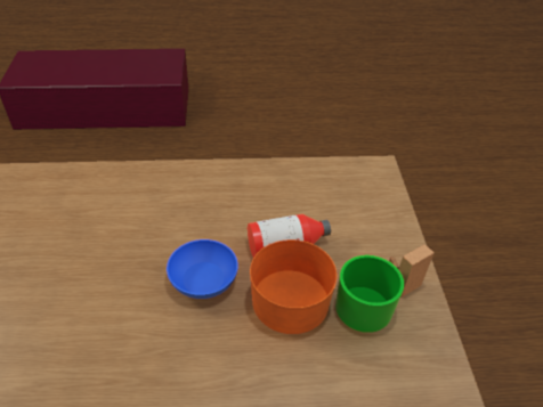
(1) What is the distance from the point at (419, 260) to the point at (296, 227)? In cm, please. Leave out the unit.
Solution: 21.7
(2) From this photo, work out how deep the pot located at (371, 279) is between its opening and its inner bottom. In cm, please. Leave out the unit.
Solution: 7.8
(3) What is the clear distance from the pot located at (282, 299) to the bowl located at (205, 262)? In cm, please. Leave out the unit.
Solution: 3.0
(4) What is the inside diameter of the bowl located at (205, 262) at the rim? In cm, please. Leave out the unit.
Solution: 11.8
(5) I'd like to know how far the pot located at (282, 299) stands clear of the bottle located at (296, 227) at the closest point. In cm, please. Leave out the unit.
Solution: 2.1
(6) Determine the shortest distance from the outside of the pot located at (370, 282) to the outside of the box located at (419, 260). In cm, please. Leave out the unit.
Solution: 1.8
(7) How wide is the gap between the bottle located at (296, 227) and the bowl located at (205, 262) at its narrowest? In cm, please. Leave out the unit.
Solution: 3.6
